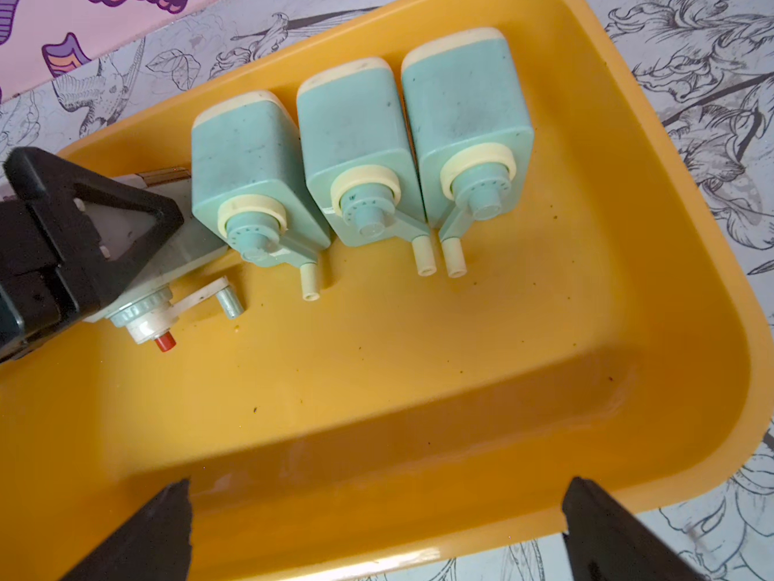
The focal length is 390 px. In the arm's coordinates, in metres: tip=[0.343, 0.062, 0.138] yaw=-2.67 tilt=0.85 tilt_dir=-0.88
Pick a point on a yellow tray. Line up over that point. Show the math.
Yellow tray: pixel (432, 412)
Spot straight below the gripper: (435, 471)
Gap right in the picture: about 0.000 m
Gap up in the picture: about 0.028 m
Picture right, in the arm's axes = (cos(yaw), sin(yaw)) = (cos(-2.67), sin(-2.67)) = (-0.891, -0.454)
Picture up, in the arm's axes = (-sin(yaw), cos(yaw)) = (0.454, -0.891)
Move = gap right * picture right + gap up * picture up = 0.000 * (-0.891, -0.454) + 0.028 * (0.454, -0.891) = (0.013, -0.025) m
Target = tip + move = (0.343, 0.062) + (0.013, -0.025) = (0.356, 0.037) m
Length of the move = sqrt(0.013^2 + (-0.025)^2) = 0.028 m
Lined up to begin with (within 0.02 m)? 0.028 >= 0.02, so no
